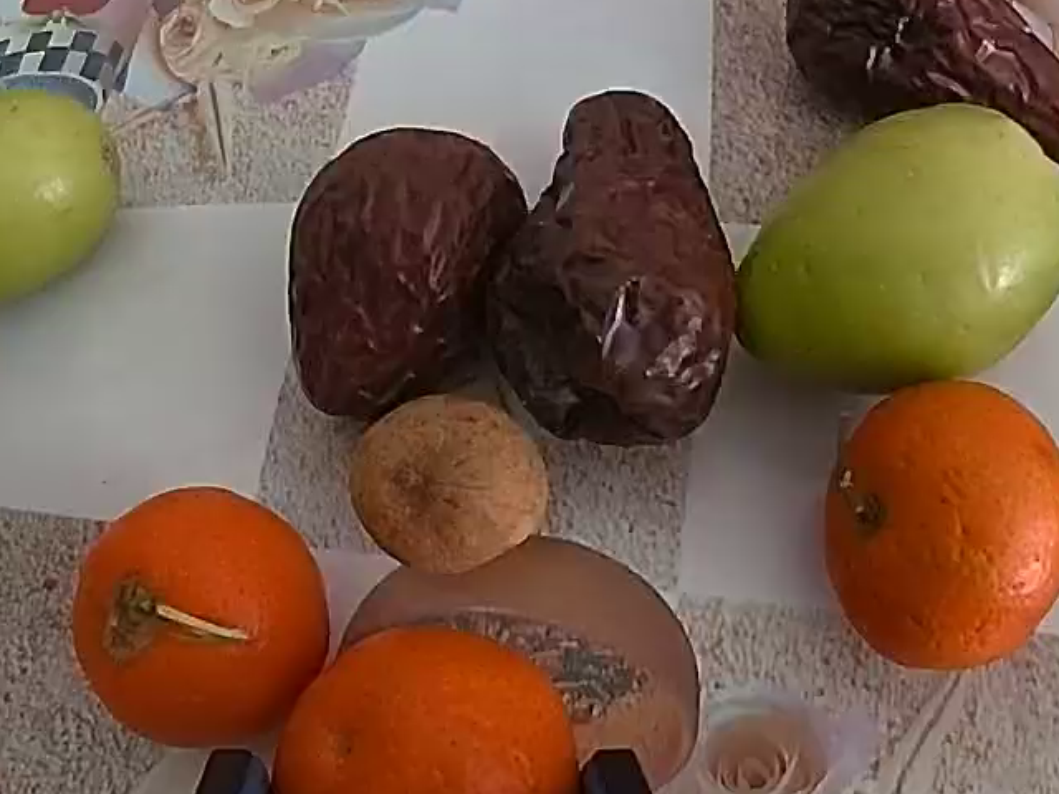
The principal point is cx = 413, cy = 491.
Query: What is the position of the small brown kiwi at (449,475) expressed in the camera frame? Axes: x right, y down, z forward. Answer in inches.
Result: [0.2, -0.2, 5.2]
